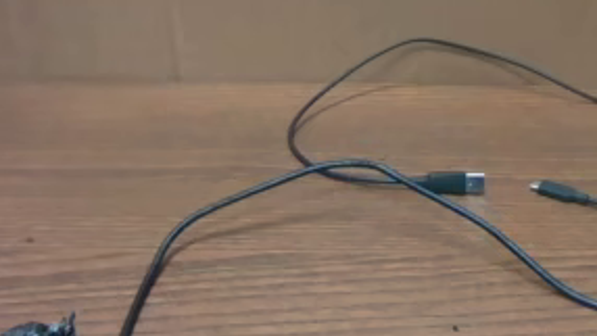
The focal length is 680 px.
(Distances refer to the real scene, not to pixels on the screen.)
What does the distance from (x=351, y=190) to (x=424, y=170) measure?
0.191 ft

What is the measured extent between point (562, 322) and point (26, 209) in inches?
13.49

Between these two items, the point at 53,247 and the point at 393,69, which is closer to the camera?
the point at 53,247

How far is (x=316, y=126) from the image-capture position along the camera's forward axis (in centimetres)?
55.5

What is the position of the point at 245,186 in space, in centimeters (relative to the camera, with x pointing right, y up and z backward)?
(-3.4, -1.2, -48.2)

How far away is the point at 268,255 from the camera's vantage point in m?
0.416

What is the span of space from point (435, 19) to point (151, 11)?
0.253 metres

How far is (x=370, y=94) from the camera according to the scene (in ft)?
1.980

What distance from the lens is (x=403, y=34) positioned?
601mm

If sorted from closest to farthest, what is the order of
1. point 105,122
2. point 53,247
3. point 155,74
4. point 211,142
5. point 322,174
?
point 53,247, point 322,174, point 211,142, point 105,122, point 155,74

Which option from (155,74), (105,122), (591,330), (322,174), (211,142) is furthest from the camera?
(155,74)

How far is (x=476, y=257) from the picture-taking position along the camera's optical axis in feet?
1.305

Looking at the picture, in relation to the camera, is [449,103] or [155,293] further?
[449,103]

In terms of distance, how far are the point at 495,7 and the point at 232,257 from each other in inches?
12.97

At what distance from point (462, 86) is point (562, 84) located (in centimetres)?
9.3

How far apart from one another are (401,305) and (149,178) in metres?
0.218

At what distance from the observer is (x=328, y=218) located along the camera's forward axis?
445 millimetres

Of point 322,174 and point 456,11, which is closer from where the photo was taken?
point 322,174

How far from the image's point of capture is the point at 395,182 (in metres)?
0.474

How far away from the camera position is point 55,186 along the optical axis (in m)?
0.498

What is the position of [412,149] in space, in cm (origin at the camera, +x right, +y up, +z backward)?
(8.8, 1.4, -51.5)

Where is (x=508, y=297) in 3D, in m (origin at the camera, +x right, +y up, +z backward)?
(0.116, -0.072, -0.367)

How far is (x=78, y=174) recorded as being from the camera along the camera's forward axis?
513 millimetres
